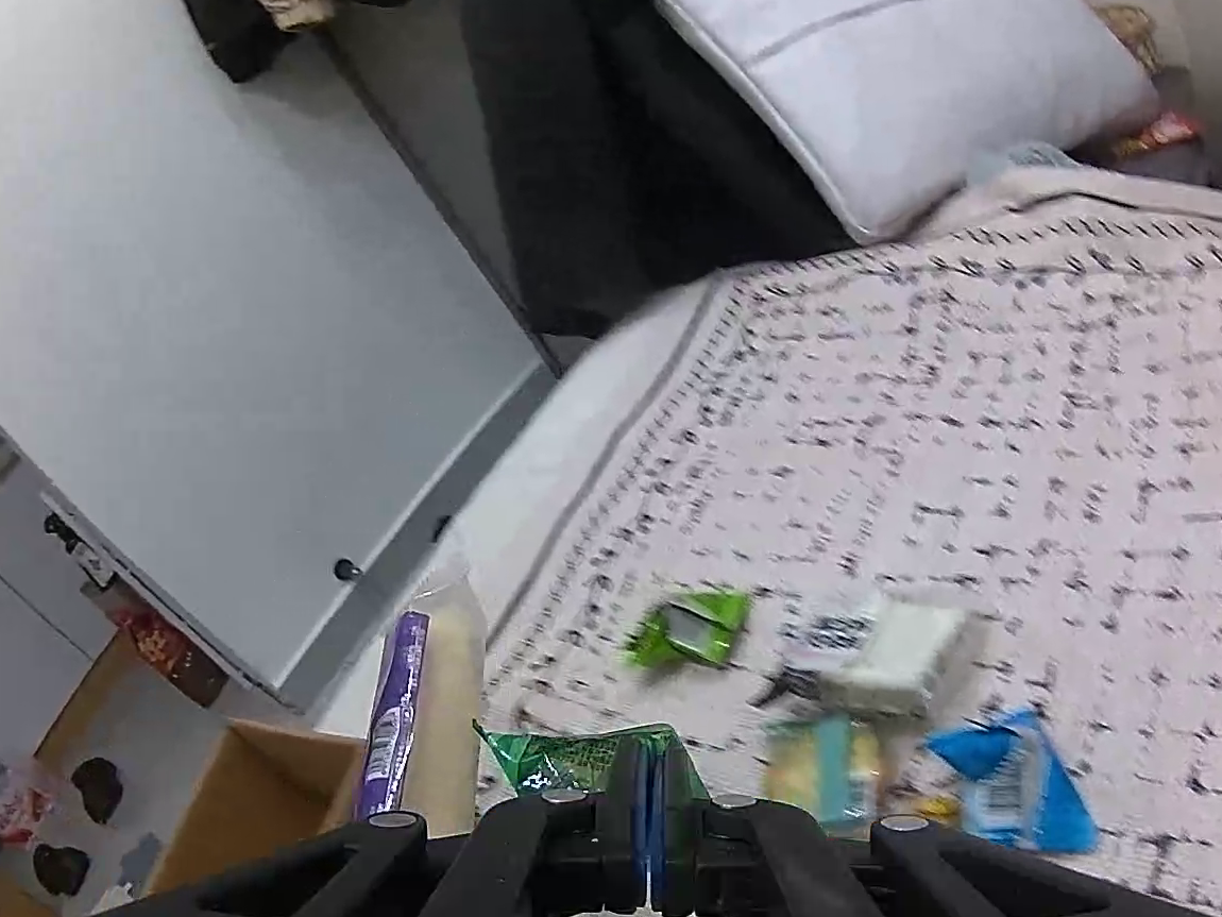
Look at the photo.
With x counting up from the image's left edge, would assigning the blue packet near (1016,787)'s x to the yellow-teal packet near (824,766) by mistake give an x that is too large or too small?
Too large
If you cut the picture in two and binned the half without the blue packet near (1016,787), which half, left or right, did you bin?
Left
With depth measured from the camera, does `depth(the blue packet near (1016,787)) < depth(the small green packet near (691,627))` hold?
Yes
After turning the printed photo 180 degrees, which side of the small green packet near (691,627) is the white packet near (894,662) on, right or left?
Left
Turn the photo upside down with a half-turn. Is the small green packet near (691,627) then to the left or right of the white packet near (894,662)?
Right
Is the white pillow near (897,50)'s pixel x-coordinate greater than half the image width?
Yes
